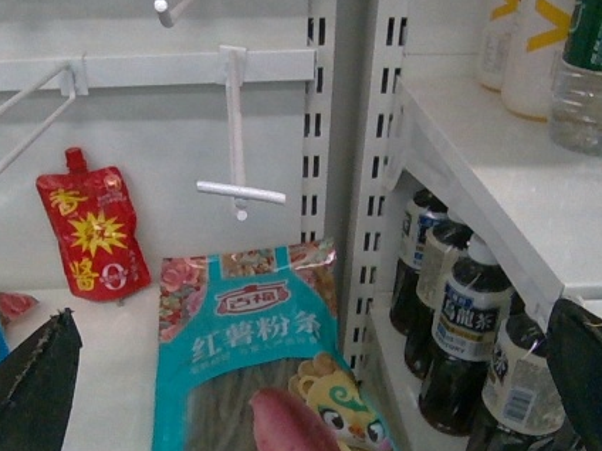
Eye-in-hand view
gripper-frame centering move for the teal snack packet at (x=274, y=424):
right 0.1 inches / down 11.6 inches
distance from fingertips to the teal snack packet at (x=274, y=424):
14.4 inches
